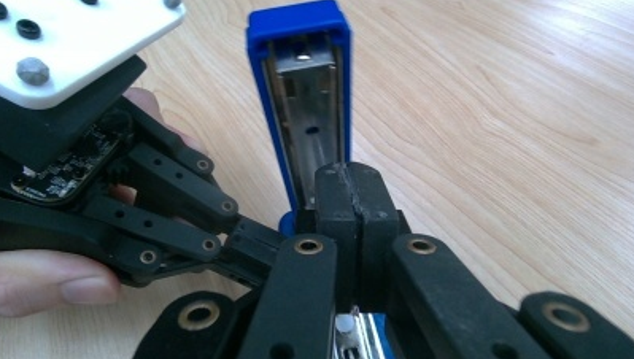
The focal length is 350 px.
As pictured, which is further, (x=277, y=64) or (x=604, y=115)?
(x=604, y=115)

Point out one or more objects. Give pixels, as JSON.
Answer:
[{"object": "raised lid", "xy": [304, 88]}]

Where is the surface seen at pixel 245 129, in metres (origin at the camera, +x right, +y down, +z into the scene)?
(-0.052, -0.036, 0.249)

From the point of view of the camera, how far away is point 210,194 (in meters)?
0.143

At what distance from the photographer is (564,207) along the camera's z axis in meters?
0.193

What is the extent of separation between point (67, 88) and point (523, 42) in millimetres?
321

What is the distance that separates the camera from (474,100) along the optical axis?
0.247 metres

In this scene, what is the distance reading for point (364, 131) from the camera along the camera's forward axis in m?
0.239

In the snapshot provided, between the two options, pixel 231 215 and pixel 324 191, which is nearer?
pixel 324 191

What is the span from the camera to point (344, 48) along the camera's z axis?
0.085m

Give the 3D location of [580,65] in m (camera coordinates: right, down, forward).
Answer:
(0.201, -0.087, 0.260)

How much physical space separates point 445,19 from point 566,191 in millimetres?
191

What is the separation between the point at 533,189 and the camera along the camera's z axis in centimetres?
20.1

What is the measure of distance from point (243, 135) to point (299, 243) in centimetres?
18.5

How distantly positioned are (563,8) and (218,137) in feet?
1.055

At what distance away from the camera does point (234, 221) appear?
14.5 centimetres

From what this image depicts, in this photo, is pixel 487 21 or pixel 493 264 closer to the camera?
pixel 493 264

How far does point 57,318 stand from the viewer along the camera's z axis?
18.0 centimetres
